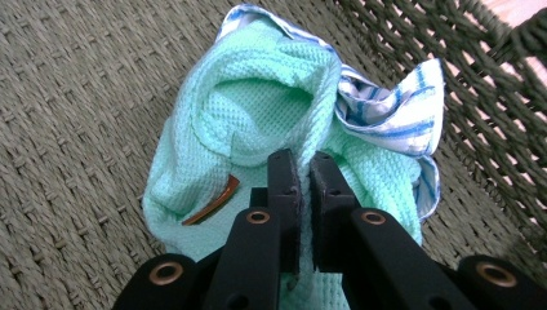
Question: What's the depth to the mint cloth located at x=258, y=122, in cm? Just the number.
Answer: 14.0

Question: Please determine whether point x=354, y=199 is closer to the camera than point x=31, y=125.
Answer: yep

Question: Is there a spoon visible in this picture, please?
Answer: No, there is no spoon visible in the picture.

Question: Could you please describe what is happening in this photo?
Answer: A black two-fingered gripper is closed on a crumpled mint-green textured cloth. The cloth has a blue and white patterned fabric along part of it and a small brown tag or strip on one side. It rests on a grey-brown woven surface, with a more open dark weave at the upper right.

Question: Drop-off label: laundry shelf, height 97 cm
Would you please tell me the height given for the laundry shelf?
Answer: The height given for the laundry shelf is 97 cm.

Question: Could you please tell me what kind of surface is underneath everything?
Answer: It is a grey-brown woven surface that looks like wicker.

